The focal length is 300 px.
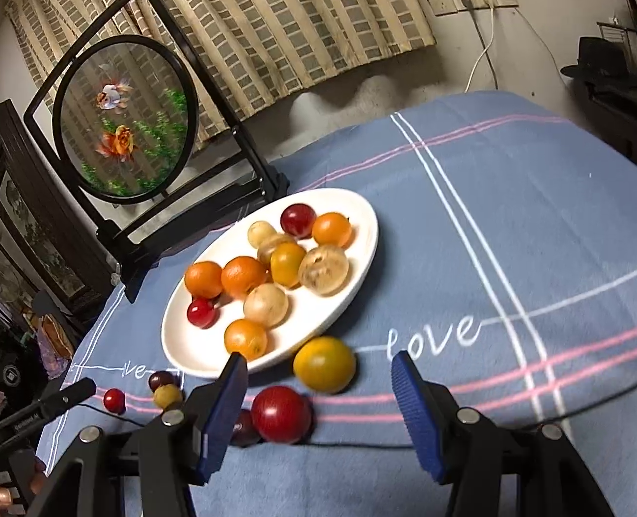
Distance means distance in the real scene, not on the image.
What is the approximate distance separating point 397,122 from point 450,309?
382mm

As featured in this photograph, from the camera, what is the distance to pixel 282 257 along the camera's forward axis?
10.84 inches

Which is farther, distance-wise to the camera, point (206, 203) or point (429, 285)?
point (206, 203)

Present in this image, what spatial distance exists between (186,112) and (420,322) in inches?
16.39

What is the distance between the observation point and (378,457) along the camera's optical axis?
143mm

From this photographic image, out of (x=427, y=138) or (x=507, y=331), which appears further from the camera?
(x=427, y=138)

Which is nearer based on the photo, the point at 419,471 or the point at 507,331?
the point at 419,471

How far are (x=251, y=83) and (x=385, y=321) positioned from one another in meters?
0.884

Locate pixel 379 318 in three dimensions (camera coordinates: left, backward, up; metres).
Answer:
(-0.045, -0.219, -0.044)

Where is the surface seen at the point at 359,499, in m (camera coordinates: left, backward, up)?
(-0.023, -0.127, -0.133)

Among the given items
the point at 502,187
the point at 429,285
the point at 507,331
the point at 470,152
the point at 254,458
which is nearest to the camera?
the point at 507,331

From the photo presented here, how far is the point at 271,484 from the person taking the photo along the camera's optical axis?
0.155m

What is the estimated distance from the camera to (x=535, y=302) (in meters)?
0.157

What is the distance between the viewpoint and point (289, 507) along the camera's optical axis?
0.452 feet

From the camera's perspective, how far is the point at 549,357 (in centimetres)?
12.6

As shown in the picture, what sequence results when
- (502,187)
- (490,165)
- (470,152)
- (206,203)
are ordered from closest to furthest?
(502,187), (490,165), (470,152), (206,203)

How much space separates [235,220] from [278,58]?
68.5 centimetres

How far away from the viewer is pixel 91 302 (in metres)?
1.371

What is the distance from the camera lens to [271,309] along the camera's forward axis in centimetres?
24.7

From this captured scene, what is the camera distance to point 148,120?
38.2 centimetres

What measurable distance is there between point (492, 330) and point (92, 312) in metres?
1.972

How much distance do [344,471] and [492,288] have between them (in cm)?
15.5

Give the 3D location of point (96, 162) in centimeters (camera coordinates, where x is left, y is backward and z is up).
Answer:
(39.2, -40.9, 17.9)
